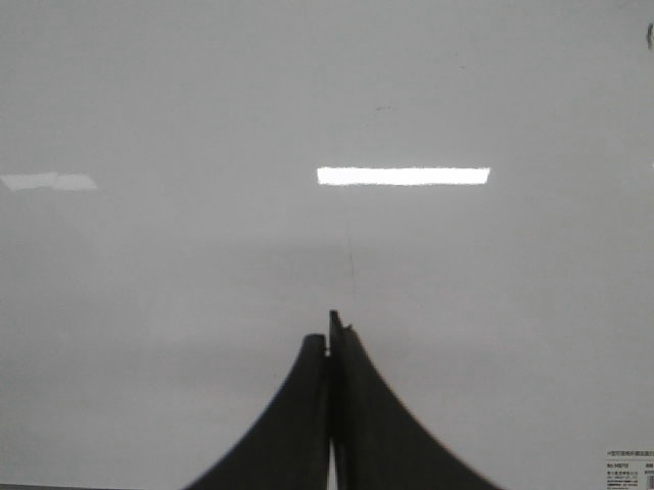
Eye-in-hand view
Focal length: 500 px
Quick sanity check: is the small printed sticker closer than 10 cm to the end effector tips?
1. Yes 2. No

2

